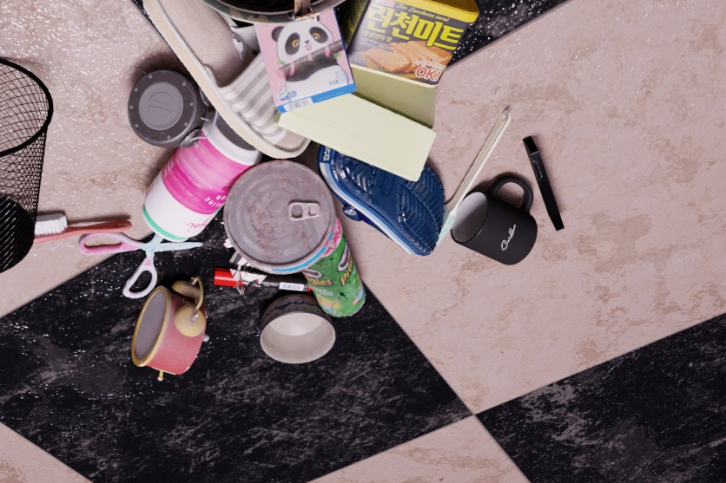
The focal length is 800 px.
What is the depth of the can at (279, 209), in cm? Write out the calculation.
Edge pixels: (223, 216), (336, 216)
True size across the view ≈ 13.5 cm
Size in pixels = 336 - 223 = 113 px
Distance = focal length * true size / size in pixels = 800 * 13.5 / 113 = 95.6 cm
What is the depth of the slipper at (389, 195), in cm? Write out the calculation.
Edge pixels: (320, 171), (444, 195)
True size across the view ≈ 16.3 cm
Size in pixels = sqrt((444 - 320)^2 + (195 - 171)^2) = 126 px
Distance = focal length * true size / size in pixels = 800 * 16.3 / 126 = 103.5 cm
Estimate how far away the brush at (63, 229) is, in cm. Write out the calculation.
Edge pixels: (34, 232), (130, 220)
True size across the view ≈ 12.9 cm
Size in pixels = sqrt((130 - 34)^2 + (232 - 220)^2) = 97 px
Distance = focal length * true size / size in pixels = 800 * 12.9 / 97 = 106.4 cm
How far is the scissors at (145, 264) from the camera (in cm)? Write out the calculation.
Edge pixels: (78, 245), (202, 245)
True size across the view ≈ 17.4 cm
Size in pixels = 202 - 78 = 124 px
Distance = focal length * true size / size in pixels = 800 * 17.4 / 124 = 112.3 cm
